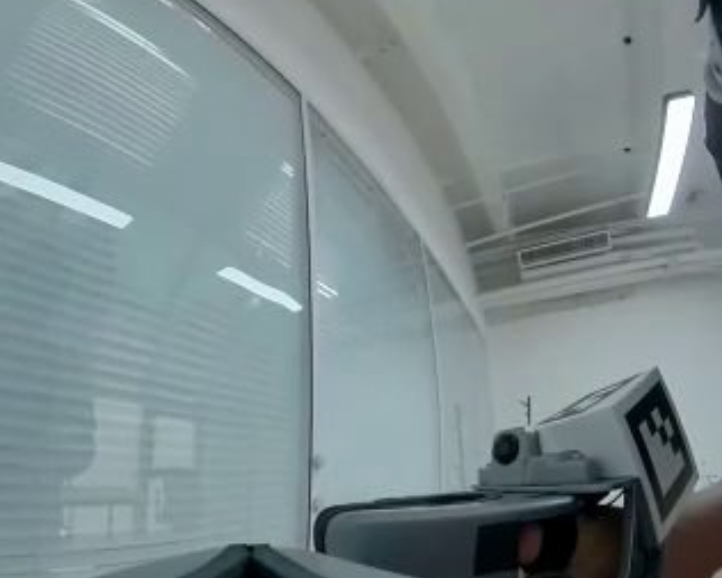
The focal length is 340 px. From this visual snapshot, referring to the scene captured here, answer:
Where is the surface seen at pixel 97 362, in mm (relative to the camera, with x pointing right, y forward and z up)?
(-344, 359, -84)

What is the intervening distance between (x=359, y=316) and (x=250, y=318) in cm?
46.9

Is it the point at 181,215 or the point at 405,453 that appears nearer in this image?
the point at 181,215

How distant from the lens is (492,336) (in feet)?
11.969

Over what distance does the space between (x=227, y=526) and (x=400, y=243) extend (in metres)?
1.414

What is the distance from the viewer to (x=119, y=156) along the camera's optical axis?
19.24 inches

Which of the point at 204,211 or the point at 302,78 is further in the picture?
the point at 302,78

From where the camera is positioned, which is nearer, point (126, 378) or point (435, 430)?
point (126, 378)

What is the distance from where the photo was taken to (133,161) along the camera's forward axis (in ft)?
1.682

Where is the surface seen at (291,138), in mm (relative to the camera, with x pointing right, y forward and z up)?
(-187, 1032, 459)

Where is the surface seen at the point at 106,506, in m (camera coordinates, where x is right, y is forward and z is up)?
(-0.318, 0.301, -0.275)

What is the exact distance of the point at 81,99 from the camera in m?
0.444

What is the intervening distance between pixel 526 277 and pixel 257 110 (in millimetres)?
3144

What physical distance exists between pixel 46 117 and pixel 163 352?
0.423 m

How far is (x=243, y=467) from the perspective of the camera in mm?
532

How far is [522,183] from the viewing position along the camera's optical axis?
3.110m

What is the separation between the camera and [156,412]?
1.368 feet

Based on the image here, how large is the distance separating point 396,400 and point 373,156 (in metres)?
1.093

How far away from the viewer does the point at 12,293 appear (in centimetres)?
28.2

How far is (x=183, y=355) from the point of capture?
0.494 meters

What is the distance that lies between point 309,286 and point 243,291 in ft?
0.758

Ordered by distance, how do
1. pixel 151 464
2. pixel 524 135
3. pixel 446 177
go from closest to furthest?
pixel 151 464 < pixel 524 135 < pixel 446 177

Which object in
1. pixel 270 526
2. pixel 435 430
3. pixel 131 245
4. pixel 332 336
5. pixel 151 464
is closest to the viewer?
pixel 151 464
